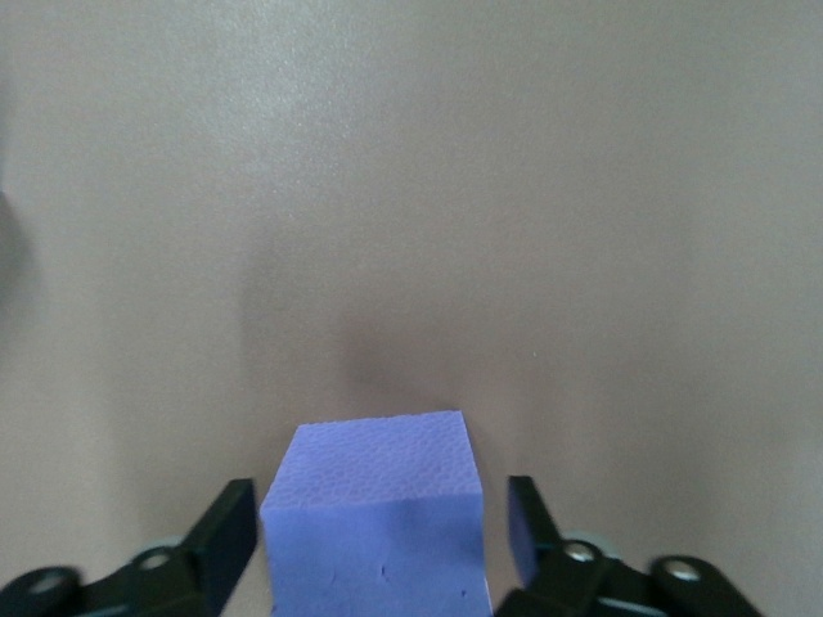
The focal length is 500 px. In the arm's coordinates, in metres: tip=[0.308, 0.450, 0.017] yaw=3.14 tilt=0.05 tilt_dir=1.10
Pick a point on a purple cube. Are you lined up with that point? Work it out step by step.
Purple cube: pixel (377, 521)
Going straight down, the gripper lands at: (381, 491)
Gap right in the picture ≈ 0.002 m
Gap up in the picture ≈ 0.013 m (measured in the arm's xy plane; from this camera angle, the point appears below the landing spot)
Picture right, in the arm's axes = (cos(yaw), sin(yaw)) = (cos(3.14), sin(3.14)) = (-1.000, 0.002)
Picture up, in the arm's axes = (-sin(yaw), cos(yaw)) = (-0.002, -1.000)
Move = gap right × picture right + gap up × picture up = 0.002 × (-1.000, 0.002) + 0.013 × (-0.002, -1.000) = (-0.002, -0.013) m
Goal = tip + move = (0.308, 0.450) + (-0.002, -0.013) = (0.306, 0.437) m
Distance to move = √((-0.002)² + (-0.013)²) = 0.013 m
Lined up (within 0.02 m)? 0.013 < 0.02, so yes
